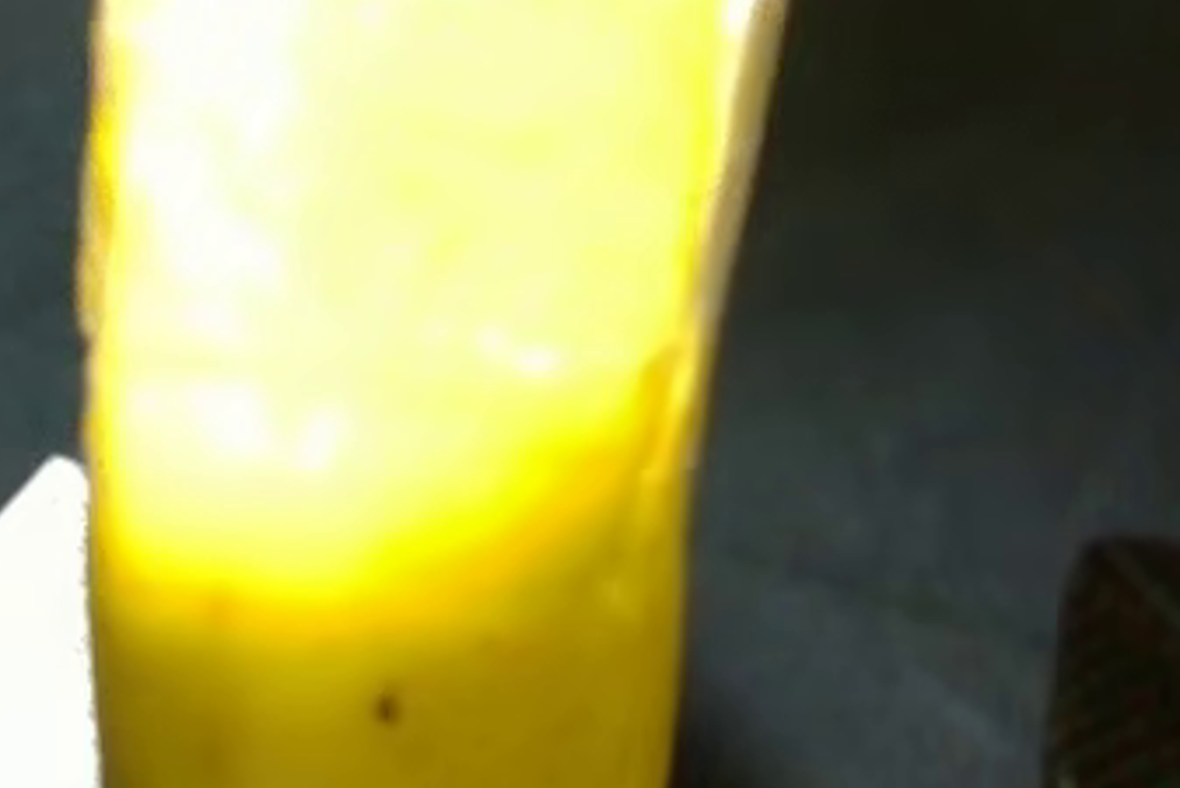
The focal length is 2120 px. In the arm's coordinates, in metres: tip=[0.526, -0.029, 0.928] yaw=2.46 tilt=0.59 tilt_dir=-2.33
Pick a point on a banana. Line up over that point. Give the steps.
Banana: pixel (421, 229)
Where the gripper would land: (464, 719)
Gap right in the image ≈ -0.005 m
Gap up in the image ≈ 0.023 m
Image right, in the arm's axes = (cos(yaw), sin(yaw)) = (cos(2.46), sin(2.46)) = (-0.777, 0.630)
Image up, in the arm's axes = (-sin(yaw), cos(yaw)) = (-0.630, -0.777)
Move = gap right × image right + gap up × image up = -0.005 × (-0.777, 0.630) + 0.023 × (-0.630, -0.777) = (-0.011, -0.021) m
Target = tip + move = (0.526, -0.029) + (-0.011, -0.021) = (0.515, -0.050) m
Distance to move = √((-0.011)² + (-0.021)²) = 0.024 m
Already lined up (within 0.02 m)? 0.024 ≥ 0.02, so no
